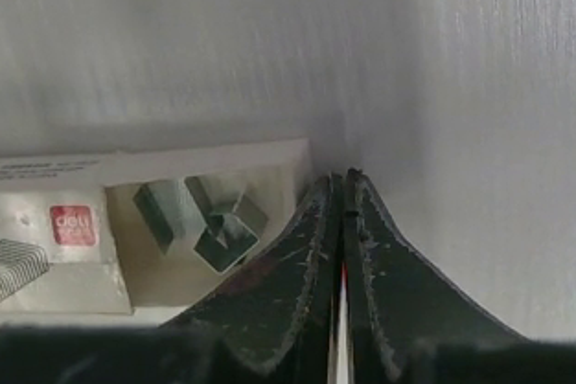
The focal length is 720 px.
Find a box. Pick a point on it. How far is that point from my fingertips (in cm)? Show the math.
Where the fingertips would meet: pixel (344, 190), depth ≈ 14.9 cm
Box: pixel (94, 232), depth ≈ 14.0 cm
Ahead = object depth − fingertip depth = 14.0 − 14.9 = -0.9 cm
Right of the fingertips ≈ -4.9 cm
Down from the fingertips ≈ 0.7 cm
Distance = √(ahead² + right² + down²) = √((-0.9)² + (-4.9)² + 0.7²) = 5.0 cm
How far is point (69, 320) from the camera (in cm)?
15.4
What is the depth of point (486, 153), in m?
0.145
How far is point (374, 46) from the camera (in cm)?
13.9
